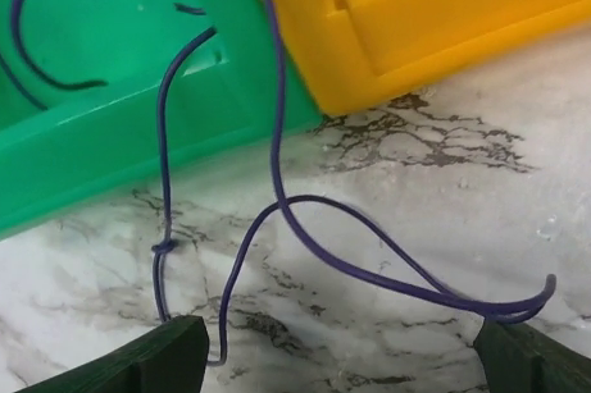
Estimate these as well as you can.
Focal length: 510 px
> What is the distance that the fingertips are from the green plastic bin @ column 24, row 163? Answer in a sentence.
The green plastic bin is 3.8 in away.
